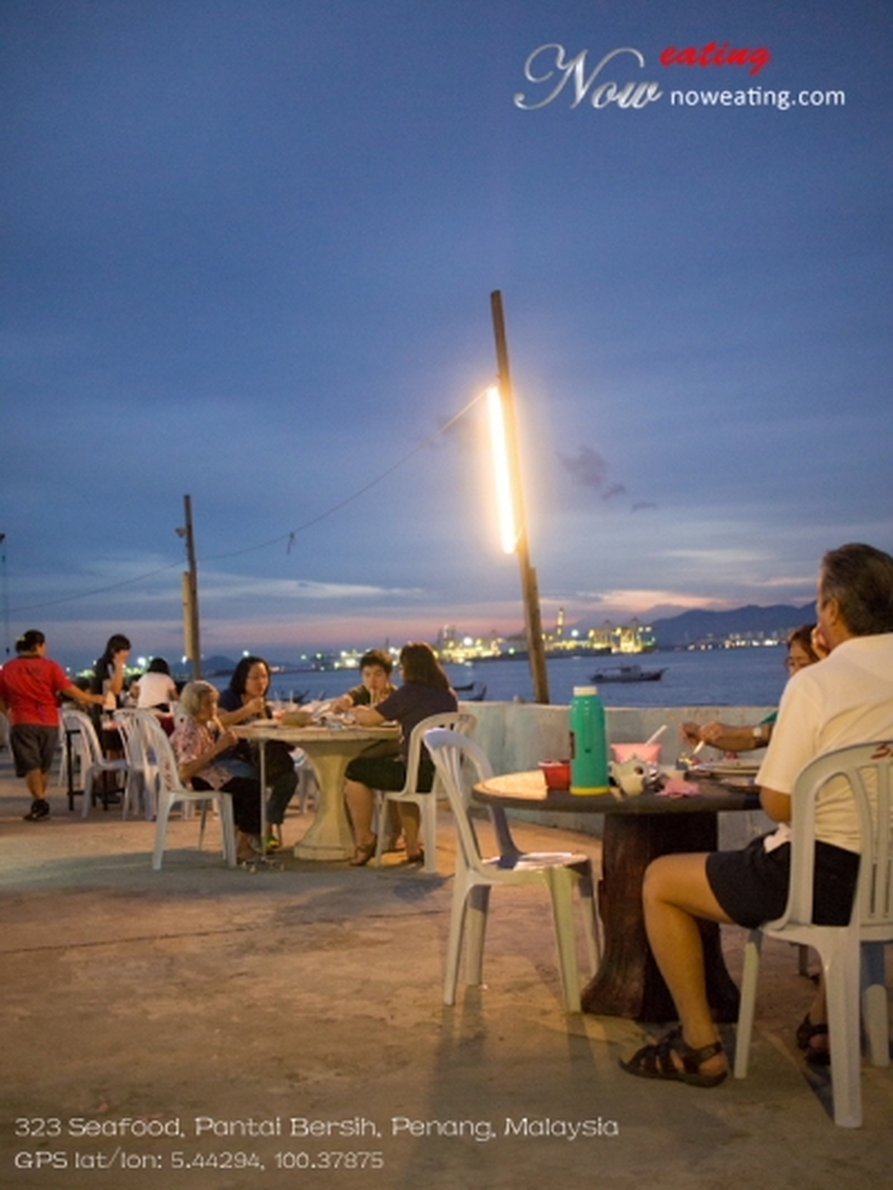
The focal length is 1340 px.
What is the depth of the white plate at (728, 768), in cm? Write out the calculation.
Edges: (688, 769), (759, 768)
Actual size ~ 26.9 cm
Size in pixels = sqrt((759 - 688)**2 + (769 - 768)**2) = 71 px
Depth = focal length * actual size / size in pixels = 1340 * 26.9 / 71 = 507.7 cm
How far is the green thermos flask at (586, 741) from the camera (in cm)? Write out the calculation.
Edges: (587, 685), (589, 795)
Actual size ~ 38.2 cm
Size in pixels = sqrt((589 - 587)**2 + (795 - 685)**2) = 110 px
Depth = focal length * actual size / size in pixels = 1340 * 38.2 / 110 = 465.3 cm
